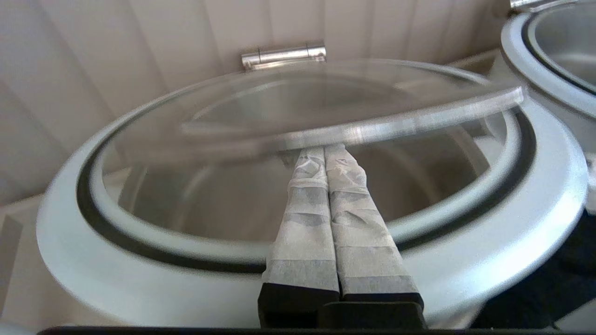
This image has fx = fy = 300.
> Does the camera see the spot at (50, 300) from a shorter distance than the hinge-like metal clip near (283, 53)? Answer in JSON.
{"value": true}
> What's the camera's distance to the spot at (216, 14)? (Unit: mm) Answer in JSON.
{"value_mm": 376}
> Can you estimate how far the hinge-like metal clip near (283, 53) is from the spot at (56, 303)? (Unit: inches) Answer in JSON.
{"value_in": 15.9}
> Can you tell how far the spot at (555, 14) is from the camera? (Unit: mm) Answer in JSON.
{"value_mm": 483}
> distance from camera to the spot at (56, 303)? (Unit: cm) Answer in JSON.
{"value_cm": 31.6}
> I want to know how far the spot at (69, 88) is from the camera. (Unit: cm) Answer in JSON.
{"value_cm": 36.1}
